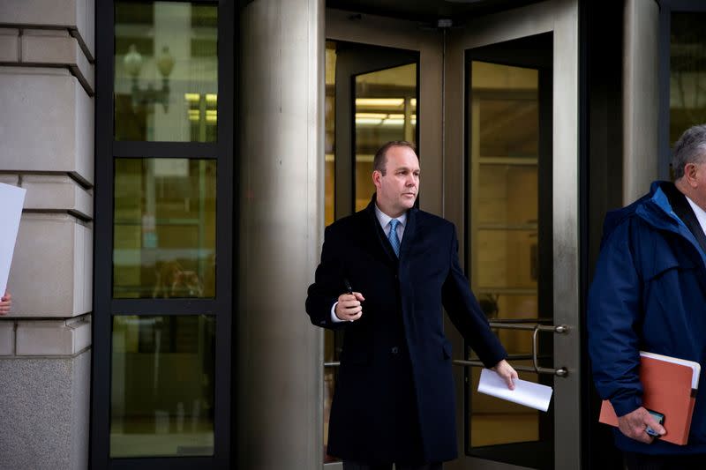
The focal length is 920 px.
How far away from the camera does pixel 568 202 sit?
5.24 m

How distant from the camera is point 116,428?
5258 mm

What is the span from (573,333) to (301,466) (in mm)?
1681

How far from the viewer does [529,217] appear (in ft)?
18.5

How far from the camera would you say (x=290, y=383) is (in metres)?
4.96

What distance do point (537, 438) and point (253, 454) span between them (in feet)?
5.62

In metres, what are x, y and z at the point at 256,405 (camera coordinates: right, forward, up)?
(-0.54, 5.15, -0.95)

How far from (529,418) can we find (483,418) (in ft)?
0.93

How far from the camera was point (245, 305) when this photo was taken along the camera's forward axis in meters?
5.25

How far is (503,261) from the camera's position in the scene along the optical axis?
223 inches

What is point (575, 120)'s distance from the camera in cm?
523

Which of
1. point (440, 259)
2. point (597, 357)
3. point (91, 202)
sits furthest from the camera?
point (91, 202)

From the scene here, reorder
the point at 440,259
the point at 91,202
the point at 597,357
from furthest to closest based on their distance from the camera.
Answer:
1. the point at 91,202
2. the point at 440,259
3. the point at 597,357

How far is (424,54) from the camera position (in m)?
5.67

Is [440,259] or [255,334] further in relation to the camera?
[255,334]

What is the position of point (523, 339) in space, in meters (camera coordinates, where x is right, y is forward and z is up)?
(1.05, 5.66, -0.64)

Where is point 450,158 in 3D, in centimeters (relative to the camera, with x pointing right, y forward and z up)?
(61, 573, 48)

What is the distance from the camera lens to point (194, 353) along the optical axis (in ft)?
17.5

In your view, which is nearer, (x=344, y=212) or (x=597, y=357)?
(x=597, y=357)

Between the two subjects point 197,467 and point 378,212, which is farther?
point 197,467

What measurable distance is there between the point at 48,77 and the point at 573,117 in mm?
2844

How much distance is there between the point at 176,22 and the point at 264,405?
89.8 inches

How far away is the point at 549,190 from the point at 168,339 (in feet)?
7.87
